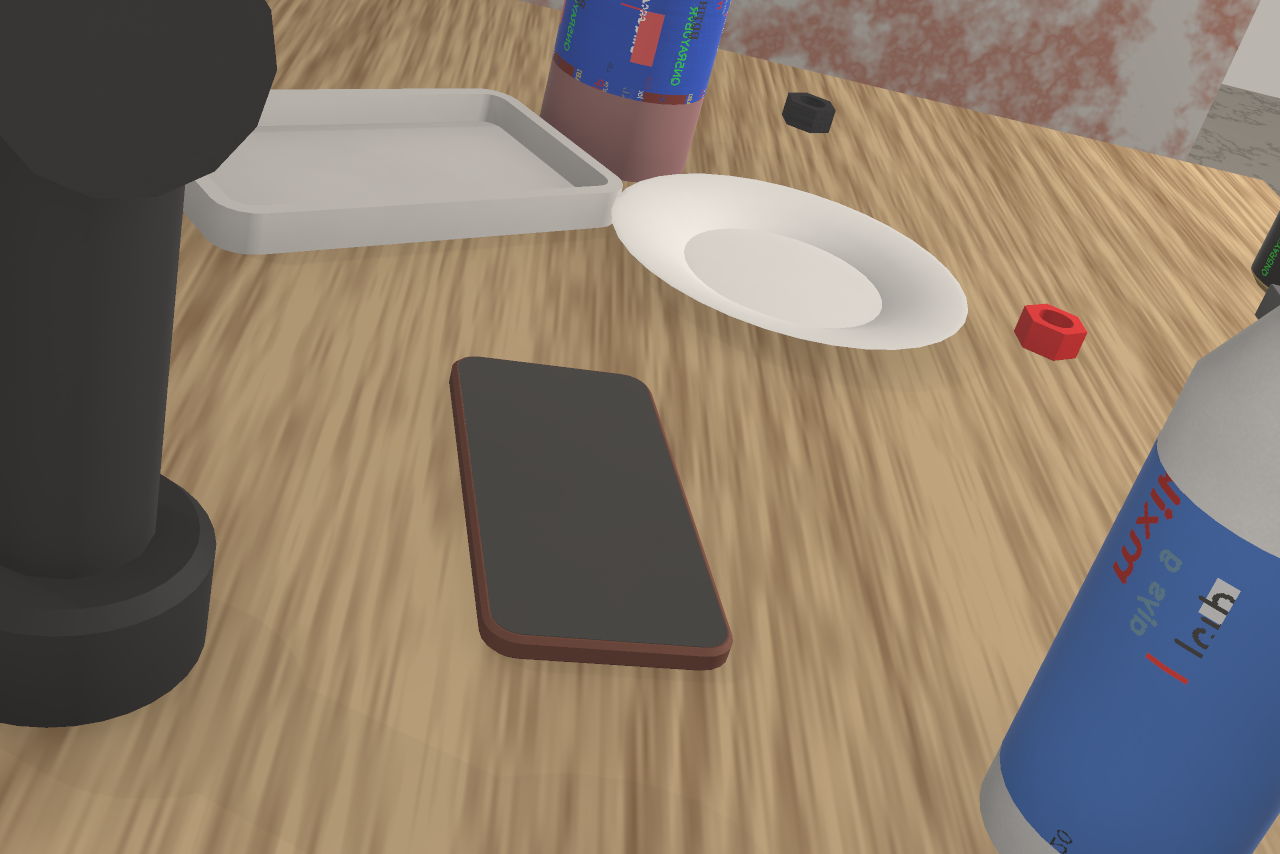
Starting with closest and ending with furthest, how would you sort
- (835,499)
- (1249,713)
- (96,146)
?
(96,146), (1249,713), (835,499)

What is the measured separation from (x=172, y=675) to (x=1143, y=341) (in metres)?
0.495

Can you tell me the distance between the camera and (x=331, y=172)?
61.0cm

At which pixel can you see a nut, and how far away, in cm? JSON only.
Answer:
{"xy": [808, 112], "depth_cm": 81.3}

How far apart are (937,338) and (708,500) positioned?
0.163m

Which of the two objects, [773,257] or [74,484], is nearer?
[74,484]

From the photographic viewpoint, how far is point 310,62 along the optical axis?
72.1 cm

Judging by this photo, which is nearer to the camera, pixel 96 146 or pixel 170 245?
pixel 96 146

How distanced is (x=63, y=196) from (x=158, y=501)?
0.100 metres

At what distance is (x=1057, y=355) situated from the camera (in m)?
0.633

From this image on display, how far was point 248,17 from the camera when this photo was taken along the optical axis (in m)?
0.260

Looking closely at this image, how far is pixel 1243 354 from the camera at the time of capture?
0.308 m

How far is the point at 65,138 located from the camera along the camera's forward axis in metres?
0.254

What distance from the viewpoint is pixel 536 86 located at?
77.3 centimetres

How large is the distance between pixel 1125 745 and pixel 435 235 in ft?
1.156

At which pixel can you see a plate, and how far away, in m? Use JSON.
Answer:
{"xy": [789, 261], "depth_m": 0.646}

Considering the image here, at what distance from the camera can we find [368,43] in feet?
2.512

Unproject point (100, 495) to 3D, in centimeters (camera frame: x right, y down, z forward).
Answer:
(-11.6, 1.5, 31.1)

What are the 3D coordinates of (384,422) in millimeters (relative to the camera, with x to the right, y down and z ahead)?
(-82, -1, 466)
